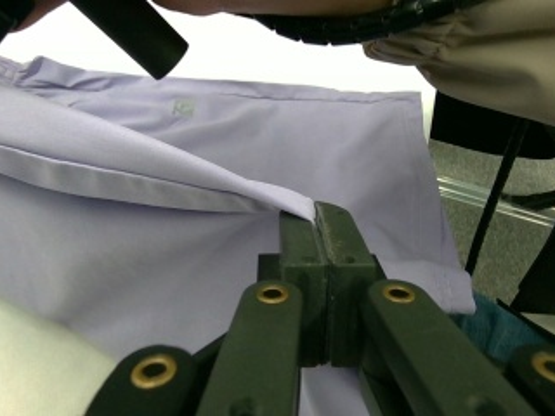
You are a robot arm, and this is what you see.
The surface at <392, 94> is how far from the camera?

~34.3 centimeters

Depth estimate for the surface at <370, 229>, please.

~26.5 centimeters

Tell me how far into the scene the surface at <68, 271> sits, measured from the camera.

~19.4 centimeters

Camera distance of the surface at <99, 61>?

~37.9 centimeters

Please give distance of the surface at <18, 311> from the surface at <99, 61>.

~27.0 centimeters

